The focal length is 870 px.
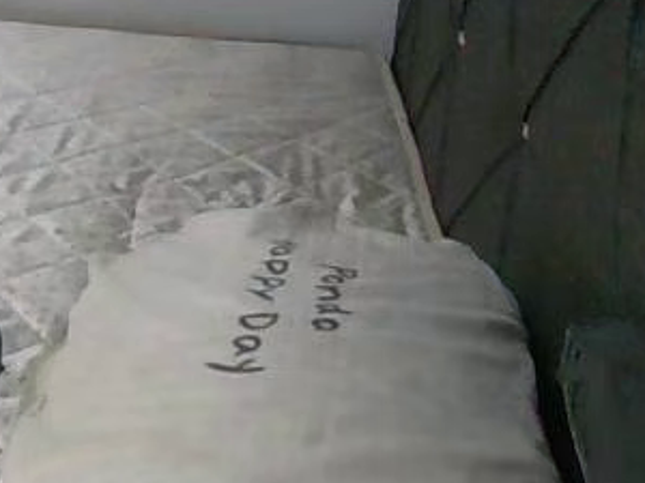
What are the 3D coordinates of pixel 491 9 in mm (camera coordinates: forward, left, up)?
(822, -149, 207)

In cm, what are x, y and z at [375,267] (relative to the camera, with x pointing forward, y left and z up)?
(55.5, -3.2, -1.7)

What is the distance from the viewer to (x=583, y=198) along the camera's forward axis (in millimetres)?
566

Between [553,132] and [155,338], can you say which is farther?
[553,132]

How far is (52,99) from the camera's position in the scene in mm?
1086

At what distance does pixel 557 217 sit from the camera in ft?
1.984

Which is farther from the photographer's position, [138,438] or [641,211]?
[641,211]

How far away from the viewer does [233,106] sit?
3.720 feet

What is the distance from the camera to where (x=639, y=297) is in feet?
1.582

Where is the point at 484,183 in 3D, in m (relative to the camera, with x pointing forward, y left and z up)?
(0.780, -0.138, 0.049)

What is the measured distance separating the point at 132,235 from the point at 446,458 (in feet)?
1.654

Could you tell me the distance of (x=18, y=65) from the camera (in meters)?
1.170

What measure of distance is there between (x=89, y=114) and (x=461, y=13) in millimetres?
452

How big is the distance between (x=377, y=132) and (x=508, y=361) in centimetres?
62.2

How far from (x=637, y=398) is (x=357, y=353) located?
374 mm

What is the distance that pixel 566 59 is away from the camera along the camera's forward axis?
62.0 cm

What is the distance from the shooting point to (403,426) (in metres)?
0.421

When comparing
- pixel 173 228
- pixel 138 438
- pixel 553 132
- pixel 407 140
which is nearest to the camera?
pixel 138 438

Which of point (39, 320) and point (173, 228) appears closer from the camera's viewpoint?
point (39, 320)

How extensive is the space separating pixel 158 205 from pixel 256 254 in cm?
36.2

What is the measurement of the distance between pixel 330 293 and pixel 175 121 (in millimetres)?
614

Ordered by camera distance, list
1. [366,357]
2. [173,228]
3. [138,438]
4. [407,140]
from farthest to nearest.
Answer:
[407,140] > [173,228] > [366,357] > [138,438]

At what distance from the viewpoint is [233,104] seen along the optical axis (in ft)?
3.720
